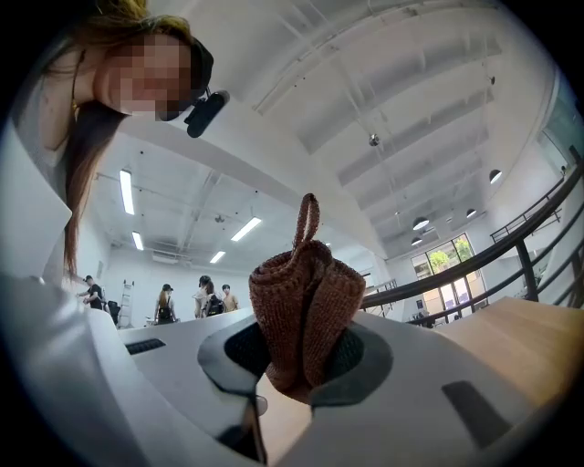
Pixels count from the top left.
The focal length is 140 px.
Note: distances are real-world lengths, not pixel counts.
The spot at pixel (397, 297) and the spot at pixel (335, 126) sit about 2.72 meters from each other.
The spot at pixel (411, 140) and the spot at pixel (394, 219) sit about 3.18 meters from each other.
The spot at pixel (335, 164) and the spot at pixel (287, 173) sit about 1.97 meters from each other.
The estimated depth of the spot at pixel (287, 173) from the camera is 1.52 meters.
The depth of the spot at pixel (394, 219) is 4.72 meters.
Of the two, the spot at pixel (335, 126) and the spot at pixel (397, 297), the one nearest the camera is the spot at pixel (397, 297).
